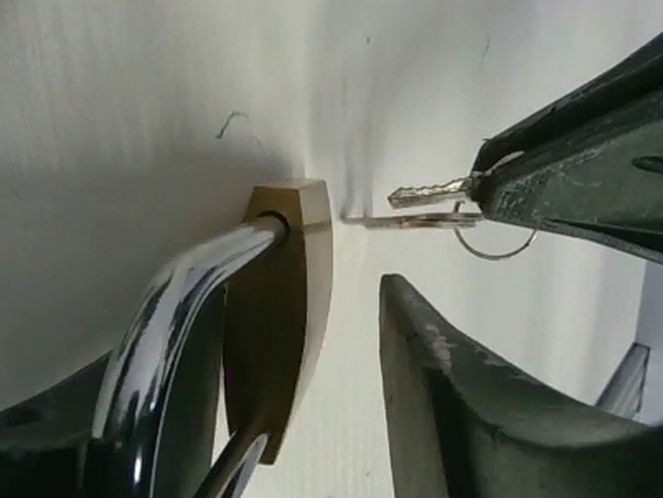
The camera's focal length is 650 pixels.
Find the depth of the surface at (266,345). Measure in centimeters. 13.9cm.
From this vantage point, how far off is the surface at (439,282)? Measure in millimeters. 254mm.
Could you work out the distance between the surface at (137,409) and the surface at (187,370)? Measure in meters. 0.027m.
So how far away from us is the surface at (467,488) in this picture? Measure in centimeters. 7.1cm.
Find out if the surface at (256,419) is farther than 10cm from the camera Yes.
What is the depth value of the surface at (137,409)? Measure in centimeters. 7.8cm.
